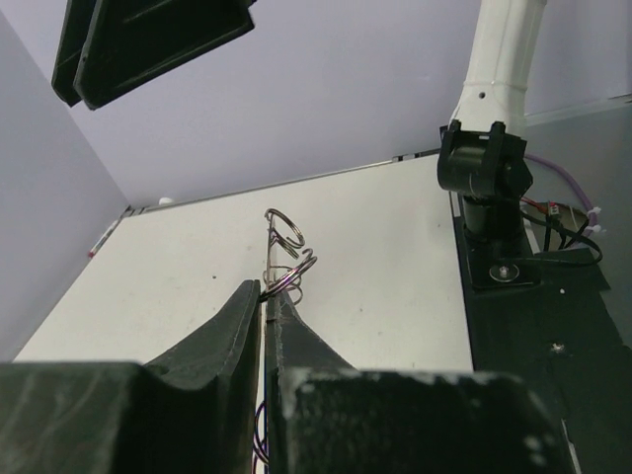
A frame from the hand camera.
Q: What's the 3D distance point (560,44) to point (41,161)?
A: About 94.3 cm.
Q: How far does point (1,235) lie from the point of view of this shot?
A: About 71.2 cm.
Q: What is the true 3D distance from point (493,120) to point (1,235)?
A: About 79.4 cm.
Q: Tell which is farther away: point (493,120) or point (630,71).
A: Point (630,71).
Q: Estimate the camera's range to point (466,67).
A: About 72.5 cm.
